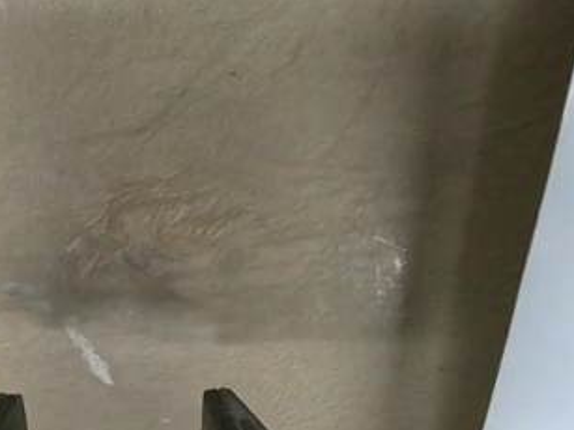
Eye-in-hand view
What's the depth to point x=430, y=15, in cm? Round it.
14 cm.

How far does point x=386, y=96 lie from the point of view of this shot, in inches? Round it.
6 in.

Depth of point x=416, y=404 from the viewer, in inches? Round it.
7 in.

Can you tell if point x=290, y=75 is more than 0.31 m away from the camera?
No.

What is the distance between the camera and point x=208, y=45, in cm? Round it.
14 cm.

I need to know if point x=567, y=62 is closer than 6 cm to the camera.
No.

